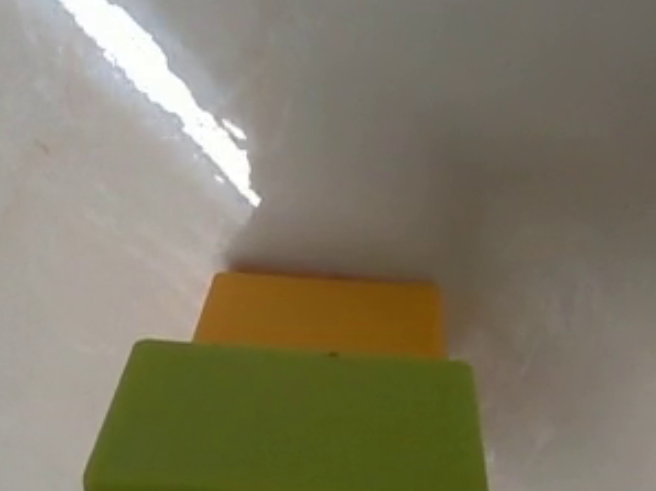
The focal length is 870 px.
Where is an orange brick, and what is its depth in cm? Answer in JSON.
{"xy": [322, 309], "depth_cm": 11.6}
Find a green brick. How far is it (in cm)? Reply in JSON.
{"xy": [285, 487], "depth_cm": 7.0}
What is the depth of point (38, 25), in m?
0.110
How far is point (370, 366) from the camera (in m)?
0.083
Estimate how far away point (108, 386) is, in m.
0.144
